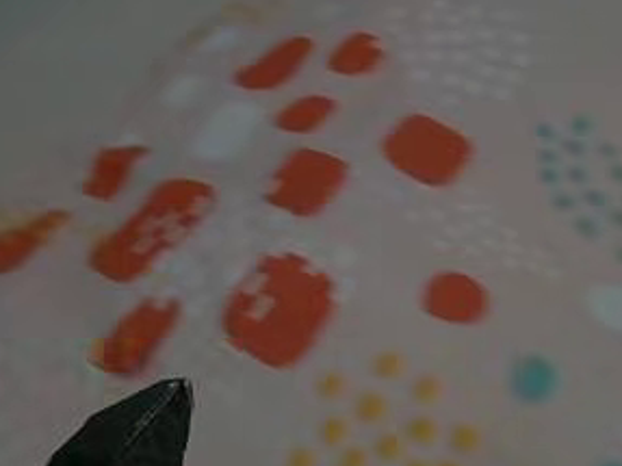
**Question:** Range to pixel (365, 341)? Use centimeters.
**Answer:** Approx. 26.9 cm

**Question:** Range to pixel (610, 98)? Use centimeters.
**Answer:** Approx. 33.6 cm

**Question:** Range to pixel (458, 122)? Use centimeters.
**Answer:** Approx. 32.3 cm

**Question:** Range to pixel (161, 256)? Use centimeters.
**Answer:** Approx. 29.9 cm

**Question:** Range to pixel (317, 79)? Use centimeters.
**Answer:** Approx. 34.8 cm

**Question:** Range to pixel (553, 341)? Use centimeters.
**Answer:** Approx. 27.1 cm

